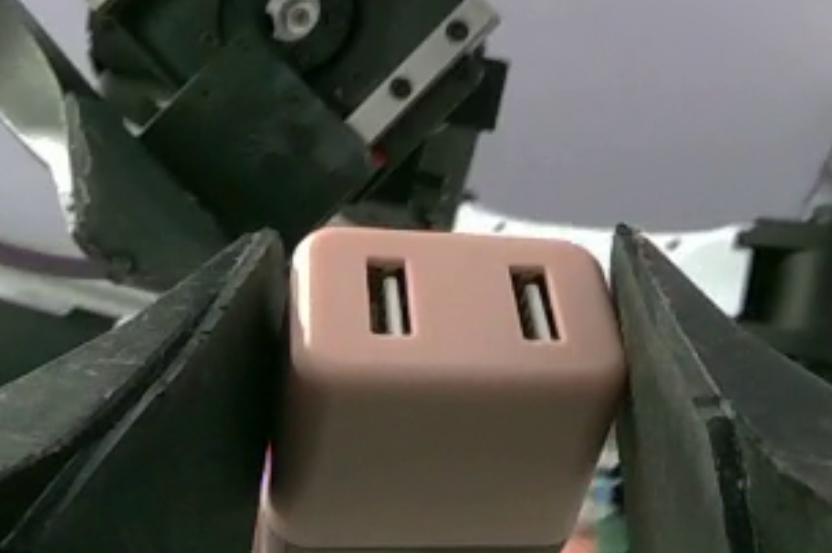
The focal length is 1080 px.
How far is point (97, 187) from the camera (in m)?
0.204
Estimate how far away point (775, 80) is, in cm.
81.7
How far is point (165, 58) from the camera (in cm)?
28.8
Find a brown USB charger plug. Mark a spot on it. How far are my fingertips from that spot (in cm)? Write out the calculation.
Where the fingertips would meet: pixel (446, 263), depth: about 14.9 cm
Brown USB charger plug: pixel (452, 368), depth: about 12.1 cm
Ahead = object depth - fingertip depth = 12.1 - 14.9 = -2.8 cm
Right of the fingertips: about 0.2 cm
Down from the fingertips: about 0.8 cm
Distance = sqrt(ahead^2 + right^2 + down^2) = sqrt((-2.8)^2 + 0.2^2 + 0.8^2) = 2.9 cm
